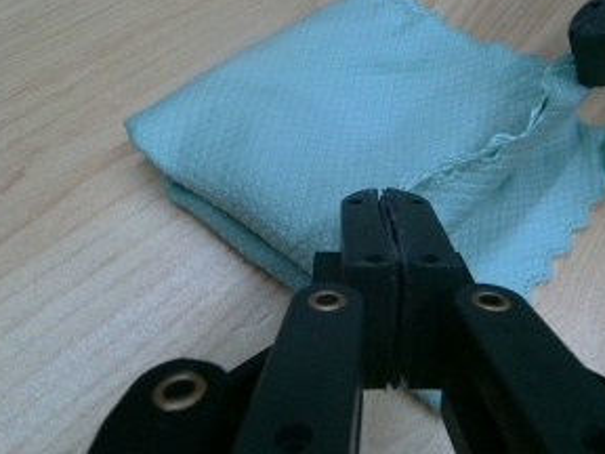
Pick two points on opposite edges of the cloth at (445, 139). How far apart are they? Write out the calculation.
Physical size ≈ 11.2 cm
Endpoints: (242, 252), (571, 70)
Apparent size = √((571 - 242)² + (252 - 70)²) = 376 px
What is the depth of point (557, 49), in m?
0.20
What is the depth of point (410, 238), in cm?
8.4
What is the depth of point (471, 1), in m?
0.21
